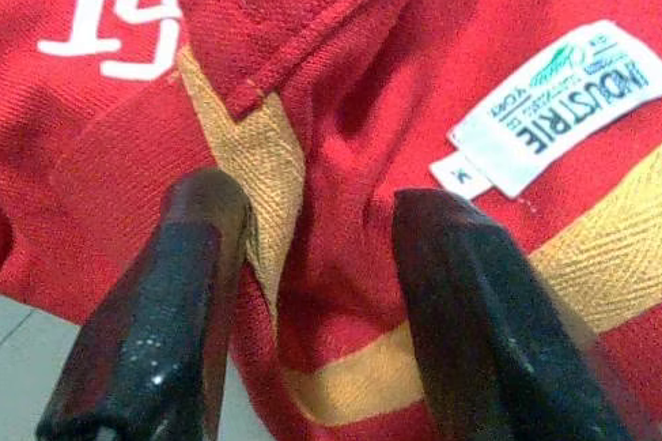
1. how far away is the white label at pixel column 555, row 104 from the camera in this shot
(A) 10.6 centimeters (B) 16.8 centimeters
A
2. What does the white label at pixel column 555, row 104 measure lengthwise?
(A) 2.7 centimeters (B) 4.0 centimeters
B
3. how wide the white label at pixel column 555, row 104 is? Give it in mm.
19 millimeters
